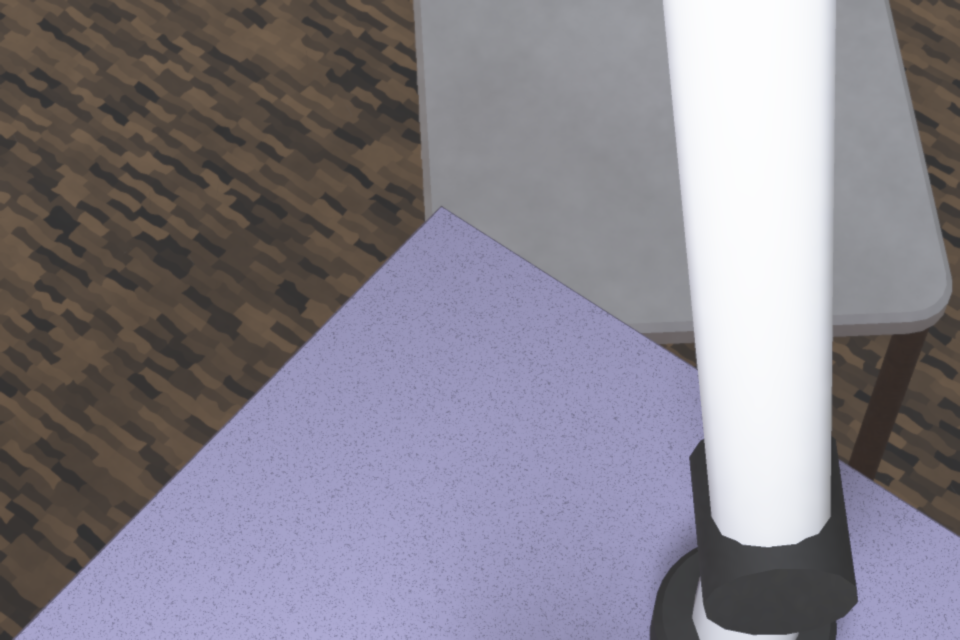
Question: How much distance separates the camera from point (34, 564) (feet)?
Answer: approx. 6.7 feet

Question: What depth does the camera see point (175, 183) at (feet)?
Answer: approx. 7.6 feet

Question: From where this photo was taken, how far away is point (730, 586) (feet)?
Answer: approx. 3.0 feet

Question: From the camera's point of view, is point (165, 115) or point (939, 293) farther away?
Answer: point (165, 115)

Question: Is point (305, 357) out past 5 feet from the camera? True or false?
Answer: false

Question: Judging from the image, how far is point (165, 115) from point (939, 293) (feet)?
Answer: approx. 3.4 feet

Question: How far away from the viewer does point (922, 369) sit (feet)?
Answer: approx. 7.2 feet

